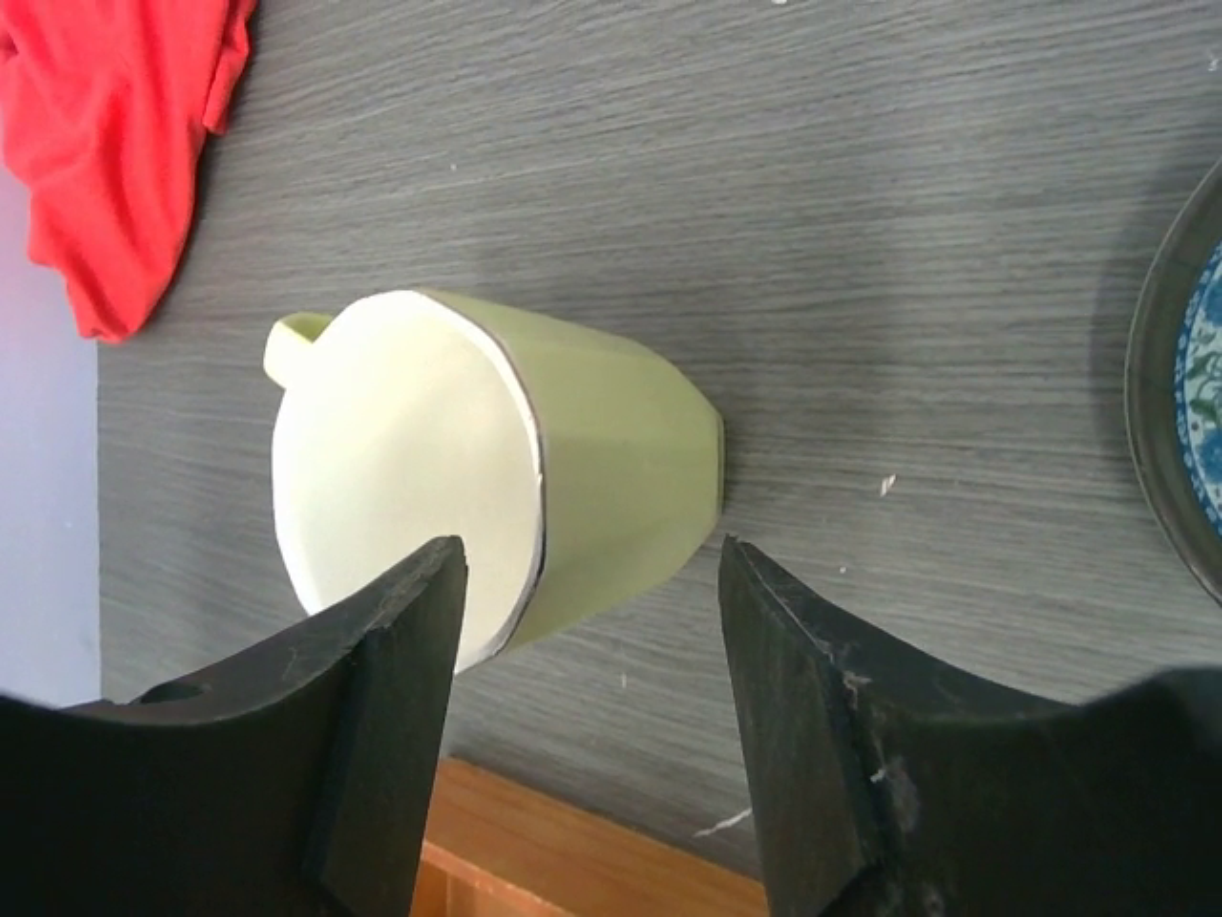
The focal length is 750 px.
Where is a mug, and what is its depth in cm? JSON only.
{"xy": [417, 383], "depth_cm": 17.4}
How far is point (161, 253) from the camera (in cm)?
38.3
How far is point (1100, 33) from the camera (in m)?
0.179
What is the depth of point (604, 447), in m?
0.158
